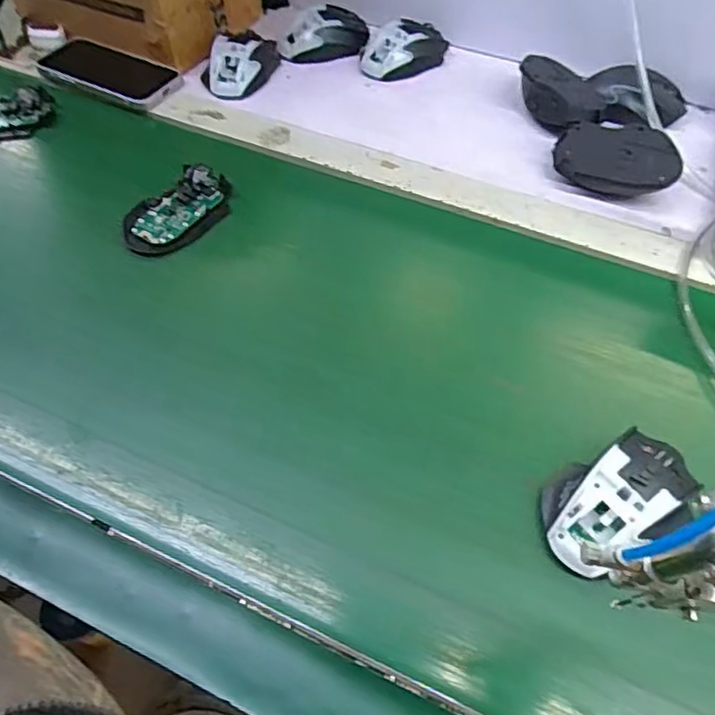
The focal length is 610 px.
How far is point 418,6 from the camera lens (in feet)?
2.806

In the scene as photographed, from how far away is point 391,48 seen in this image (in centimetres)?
73.2

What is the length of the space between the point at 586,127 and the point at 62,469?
0.576 m

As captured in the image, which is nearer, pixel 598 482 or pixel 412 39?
pixel 598 482

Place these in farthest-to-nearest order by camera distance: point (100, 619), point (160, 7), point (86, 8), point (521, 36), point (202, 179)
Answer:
point (521, 36), point (86, 8), point (160, 7), point (202, 179), point (100, 619)

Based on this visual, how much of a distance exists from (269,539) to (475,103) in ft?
1.796

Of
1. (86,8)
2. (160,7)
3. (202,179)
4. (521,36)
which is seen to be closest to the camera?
(202,179)

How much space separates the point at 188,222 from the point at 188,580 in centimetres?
33.3

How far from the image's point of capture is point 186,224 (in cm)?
57.9

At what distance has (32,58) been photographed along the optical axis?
0.725 metres

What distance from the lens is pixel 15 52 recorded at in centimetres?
73.9

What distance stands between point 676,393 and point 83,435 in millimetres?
460

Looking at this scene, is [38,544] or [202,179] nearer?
[38,544]

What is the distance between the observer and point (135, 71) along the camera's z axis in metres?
0.716

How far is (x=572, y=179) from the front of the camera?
0.606 meters

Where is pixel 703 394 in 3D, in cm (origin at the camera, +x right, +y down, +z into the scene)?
(27.7, 3.0, 49.0)

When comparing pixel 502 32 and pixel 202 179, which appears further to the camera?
pixel 502 32

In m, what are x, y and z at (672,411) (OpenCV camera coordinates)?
(0.249, 0.042, 0.483)

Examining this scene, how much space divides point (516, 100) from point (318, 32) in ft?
0.837

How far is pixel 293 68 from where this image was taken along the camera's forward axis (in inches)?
29.39

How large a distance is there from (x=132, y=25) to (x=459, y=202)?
1.440ft

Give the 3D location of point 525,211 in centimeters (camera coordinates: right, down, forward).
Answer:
(16.6, -14.5, 60.6)

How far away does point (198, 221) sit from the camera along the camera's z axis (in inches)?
22.99
